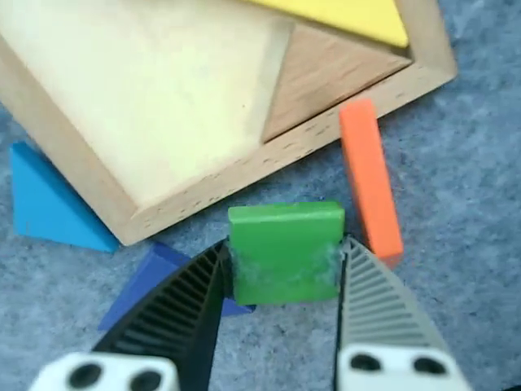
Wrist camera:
Of the light blue triangle at pixel (51, 212) and the yellow triangle at pixel (375, 19), which has the smaller depth?
The yellow triangle

Would you mind estimating how wide the green square is in centimetres? A rough figure will do.
3 centimetres

